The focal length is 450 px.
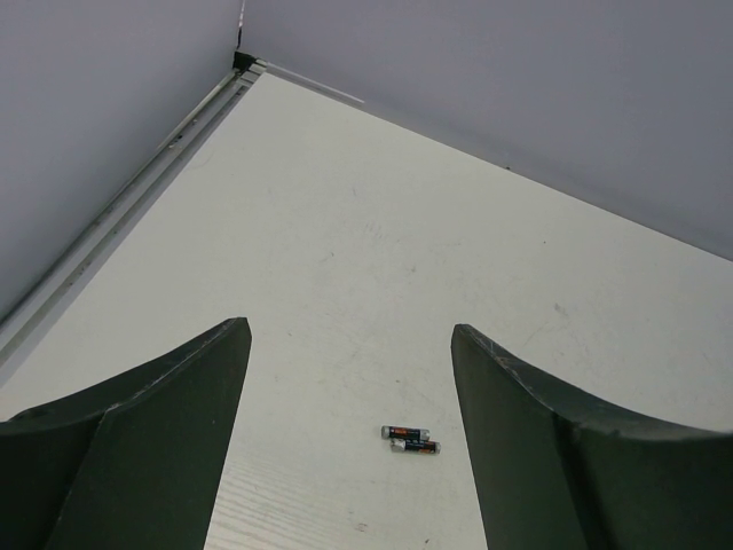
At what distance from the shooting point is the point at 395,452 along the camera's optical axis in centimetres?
38.2

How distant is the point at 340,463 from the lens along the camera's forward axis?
363 mm

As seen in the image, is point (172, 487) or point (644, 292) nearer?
point (172, 487)

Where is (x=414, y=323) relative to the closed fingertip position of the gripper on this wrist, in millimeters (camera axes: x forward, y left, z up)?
(323, -57, -28)

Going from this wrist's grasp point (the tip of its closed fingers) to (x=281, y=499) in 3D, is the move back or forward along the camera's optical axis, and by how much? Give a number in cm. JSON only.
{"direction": "forward", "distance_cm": 18.5}

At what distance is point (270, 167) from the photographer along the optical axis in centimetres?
55.5

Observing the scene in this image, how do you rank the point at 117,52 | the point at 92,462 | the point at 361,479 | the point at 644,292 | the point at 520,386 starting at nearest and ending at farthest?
the point at 92,462 < the point at 520,386 < the point at 361,479 < the point at 117,52 < the point at 644,292

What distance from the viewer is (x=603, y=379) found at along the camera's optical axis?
1.643ft

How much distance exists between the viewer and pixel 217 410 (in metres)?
0.121

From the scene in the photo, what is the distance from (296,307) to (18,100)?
0.894 ft

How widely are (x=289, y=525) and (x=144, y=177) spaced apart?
1.324ft

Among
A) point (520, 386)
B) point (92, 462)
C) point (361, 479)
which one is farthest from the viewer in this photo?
point (361, 479)

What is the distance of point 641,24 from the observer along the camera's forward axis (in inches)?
22.11

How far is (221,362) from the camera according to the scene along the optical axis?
124mm

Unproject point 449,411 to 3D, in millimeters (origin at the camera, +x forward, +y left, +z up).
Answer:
(420, -80, -123)

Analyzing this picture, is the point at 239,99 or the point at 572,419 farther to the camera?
the point at 239,99

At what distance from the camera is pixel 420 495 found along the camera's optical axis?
14.39 inches

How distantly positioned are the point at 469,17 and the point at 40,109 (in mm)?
519

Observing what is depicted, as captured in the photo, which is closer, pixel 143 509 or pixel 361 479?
pixel 143 509

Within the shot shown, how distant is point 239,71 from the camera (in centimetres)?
71.8

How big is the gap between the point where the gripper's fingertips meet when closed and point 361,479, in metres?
0.254

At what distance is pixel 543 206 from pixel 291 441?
0.519m

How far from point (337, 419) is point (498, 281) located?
277mm

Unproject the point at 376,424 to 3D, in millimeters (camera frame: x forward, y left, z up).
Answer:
(392, -11, -126)

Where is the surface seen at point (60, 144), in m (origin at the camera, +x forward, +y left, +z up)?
(0.390, 0.267, 0.119)

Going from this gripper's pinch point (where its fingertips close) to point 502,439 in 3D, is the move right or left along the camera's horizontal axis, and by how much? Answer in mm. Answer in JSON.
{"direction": "right", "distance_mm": 34}

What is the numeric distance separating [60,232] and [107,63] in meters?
0.165
